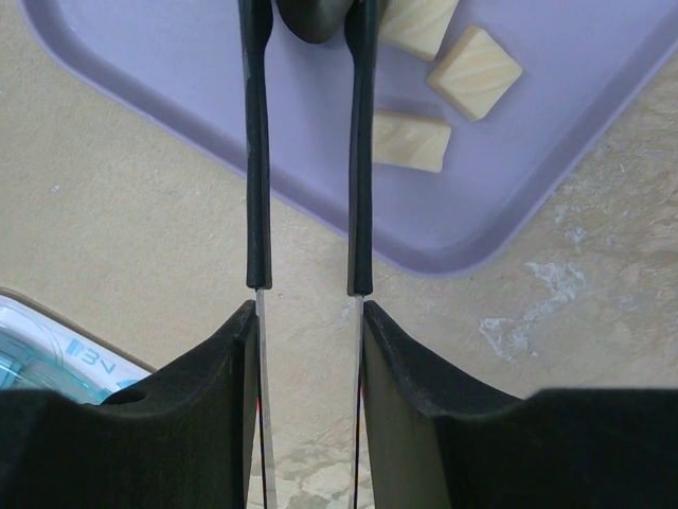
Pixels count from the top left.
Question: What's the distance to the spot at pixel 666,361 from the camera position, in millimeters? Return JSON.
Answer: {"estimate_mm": 246}

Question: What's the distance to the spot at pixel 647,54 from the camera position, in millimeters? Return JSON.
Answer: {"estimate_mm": 181}

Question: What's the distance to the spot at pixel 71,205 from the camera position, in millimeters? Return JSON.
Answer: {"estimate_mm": 207}

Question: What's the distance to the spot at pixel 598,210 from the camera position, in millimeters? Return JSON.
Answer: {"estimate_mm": 212}

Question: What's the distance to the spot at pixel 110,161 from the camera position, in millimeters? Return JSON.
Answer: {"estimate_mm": 200}

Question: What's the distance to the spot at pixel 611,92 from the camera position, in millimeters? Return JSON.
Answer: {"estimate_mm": 187}

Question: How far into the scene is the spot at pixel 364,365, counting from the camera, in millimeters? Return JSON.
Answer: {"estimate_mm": 132}

